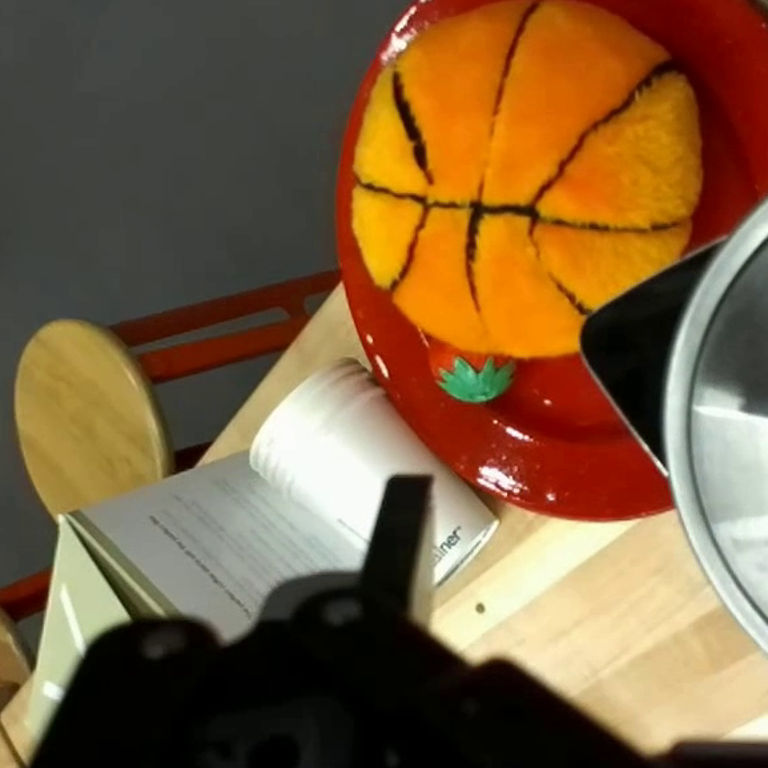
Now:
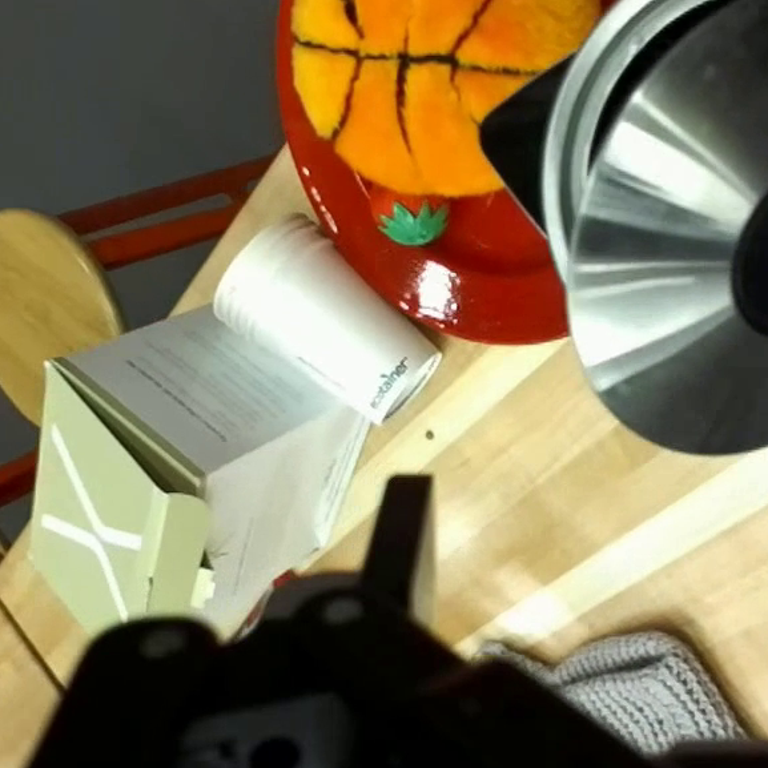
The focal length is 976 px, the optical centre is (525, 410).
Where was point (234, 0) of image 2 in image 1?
[304, 121]
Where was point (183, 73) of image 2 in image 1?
[248, 189]
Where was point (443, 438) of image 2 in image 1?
[496, 613]
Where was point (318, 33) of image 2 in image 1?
[382, 176]
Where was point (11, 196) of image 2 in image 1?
[71, 301]
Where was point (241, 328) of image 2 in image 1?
[278, 482]
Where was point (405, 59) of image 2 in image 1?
[478, 208]
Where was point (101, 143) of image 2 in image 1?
[165, 252]
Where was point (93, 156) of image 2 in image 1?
[156, 264]
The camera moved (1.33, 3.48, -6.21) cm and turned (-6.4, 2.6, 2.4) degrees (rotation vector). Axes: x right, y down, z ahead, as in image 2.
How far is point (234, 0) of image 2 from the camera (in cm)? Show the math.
In image 1: (304, 121)
Lens distortion: small
With the camera's turn undone = (304, 121) rotated by (6.4, -2.6, -2.4) degrees = (232, 5)
Parallax in y = 5 - 0 = 5 px, too small to triangulate
Depth by eye ≈ 186.8 cm
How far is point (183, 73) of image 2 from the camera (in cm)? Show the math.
In image 1: (248, 189)
Lens distortion: small
With the camera's turn undone = (248, 189) rotated by (6.4, -2.6, -2.4) degrees = (178, 80)
Parallax in y = 80 - 73 = 7 px, too small to triangulate
Depth by eye ≈ 200.1 cm
